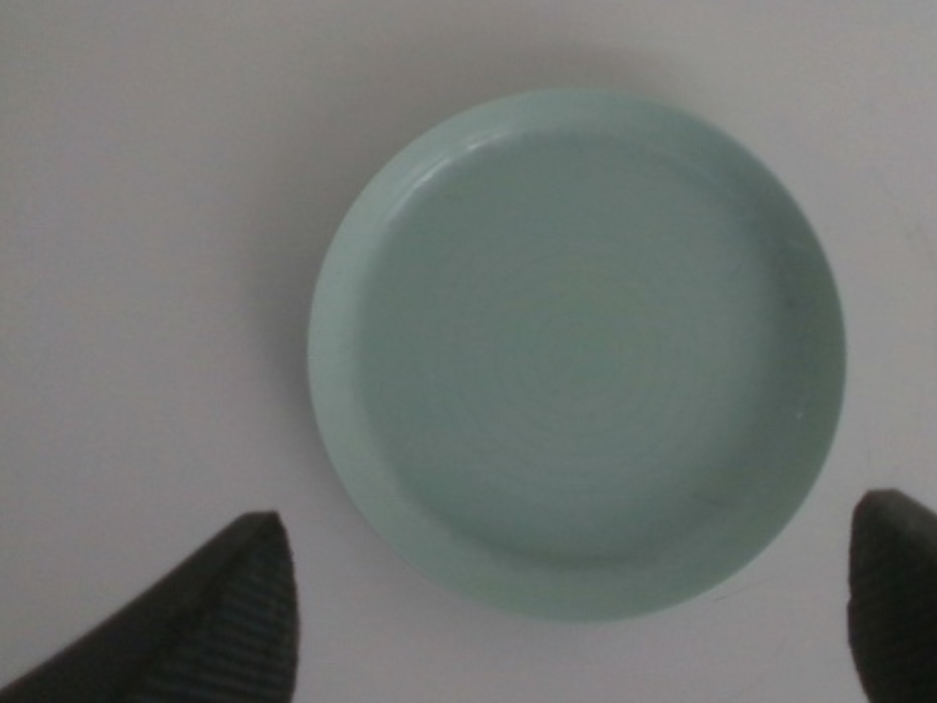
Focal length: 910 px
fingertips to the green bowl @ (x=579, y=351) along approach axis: 21 centimeters
